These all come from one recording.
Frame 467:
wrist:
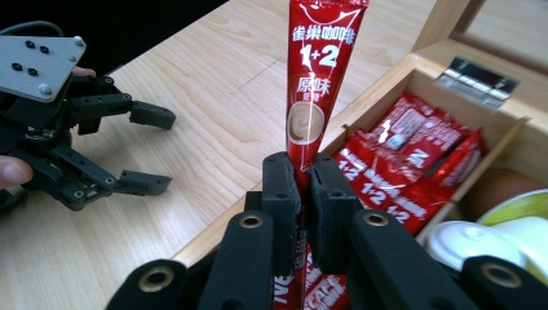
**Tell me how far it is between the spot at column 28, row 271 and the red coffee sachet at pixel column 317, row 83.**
Roughly 29.0 cm.

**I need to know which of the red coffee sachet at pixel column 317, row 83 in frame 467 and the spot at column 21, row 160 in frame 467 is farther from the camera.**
The farther one is the spot at column 21, row 160 in frame 467.

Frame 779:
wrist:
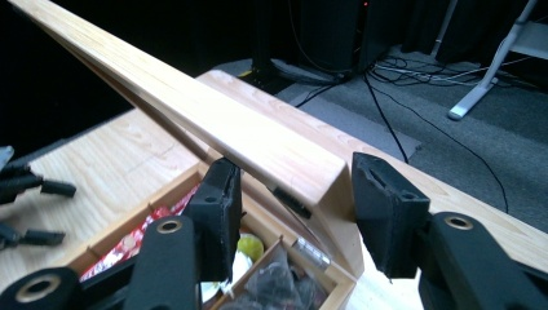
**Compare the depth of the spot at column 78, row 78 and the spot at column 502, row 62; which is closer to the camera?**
Pretty sure it's the spot at column 78, row 78.

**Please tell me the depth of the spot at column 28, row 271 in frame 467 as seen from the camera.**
23.5 cm.

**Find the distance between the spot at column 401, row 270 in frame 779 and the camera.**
Somewhere near 7.7 cm.

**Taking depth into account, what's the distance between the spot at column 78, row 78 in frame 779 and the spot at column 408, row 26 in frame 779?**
They're about 192.3 cm apart.

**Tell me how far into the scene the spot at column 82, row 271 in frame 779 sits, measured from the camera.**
I'd say 28.3 cm.

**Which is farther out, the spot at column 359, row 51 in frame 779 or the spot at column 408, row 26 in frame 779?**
The more distant is the spot at column 408, row 26 in frame 779.

